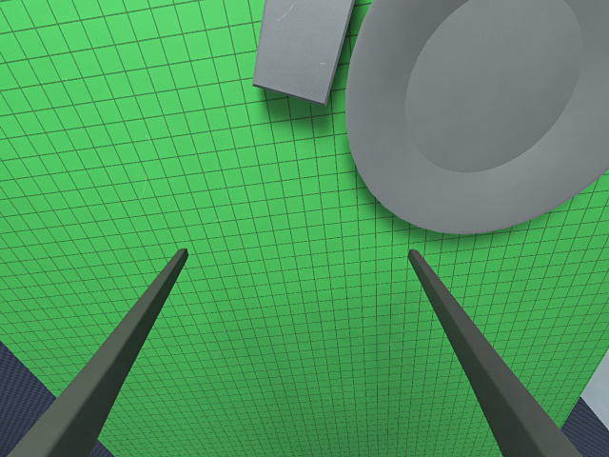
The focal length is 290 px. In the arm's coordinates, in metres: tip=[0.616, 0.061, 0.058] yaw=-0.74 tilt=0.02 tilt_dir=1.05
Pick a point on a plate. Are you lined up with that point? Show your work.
Plate: pixel (479, 108)
Spot straight below the gripper: (299, 202)
Gap right in the picture ~ 0.100 m
Gap up in the picture ~ 0.061 m
Picture right, in the arm's axes = (cos(yaw), sin(yaw)) = (cos(-0.74), sin(-0.74)) = (0.738, -0.674)
Picture up, in the arm's axes = (-sin(yaw), cos(yaw)) = (0.674, 0.738)
Move = gap right * picture right + gap up * picture up = 0.100 * (0.738, -0.674) + 0.061 * (0.674, 0.738) = (0.115, -0.022) m
Goal = tip + move = (0.616, 0.061) + (0.115, -0.022) = (0.731, 0.039) m
Length of the move = sqrt(0.115**2 + (-0.022)**2) = 0.117 m
Lined up (within 0.02 m)? 0.117 >= 0.02, so no
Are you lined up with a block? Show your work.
Block: pixel (301, 47)
Spot straight below the gripper: (299, 202)
Gap right in the picture ~ 0.000 m
Gap up in the picture ~ 0.088 m
Picture right, in the arm's axes = (cos(yaw), sin(yaw)) = (cos(-0.74), sin(-0.74)) = (0.738, -0.674)
Picture up, in the arm's axes = (-sin(yaw), cos(yaw)) = (0.674, 0.738)
Move = gap right * picture right + gap up * picture up = 0.000 * (0.738, -0.674) + 0.088 * (0.674, 0.738) = (0.059, 0.065) m
Goal = tip + move = (0.616, 0.061) + (0.059, 0.065) = (0.675, 0.126) m
Length of the move = sqrt(0.059**2 + 0.065**2) = 0.088 m
Lined up (within 0.02 m)? 0.088 >= 0.02, so no
